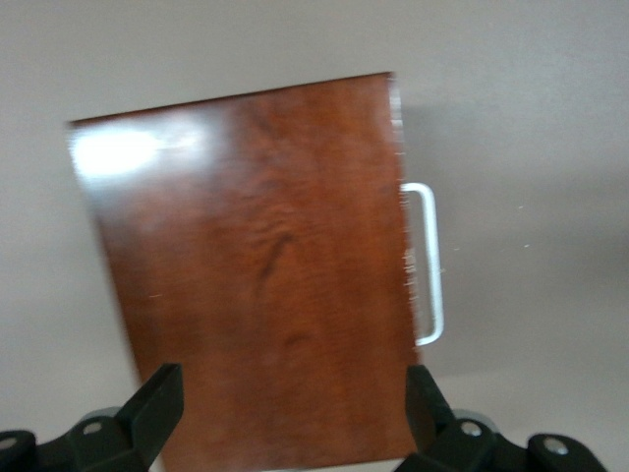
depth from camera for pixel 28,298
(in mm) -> 553 millimeters or so.
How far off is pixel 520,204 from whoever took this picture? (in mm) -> Estimated at 515 millimeters.
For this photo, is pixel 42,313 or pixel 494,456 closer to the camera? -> The closer one is pixel 494,456.
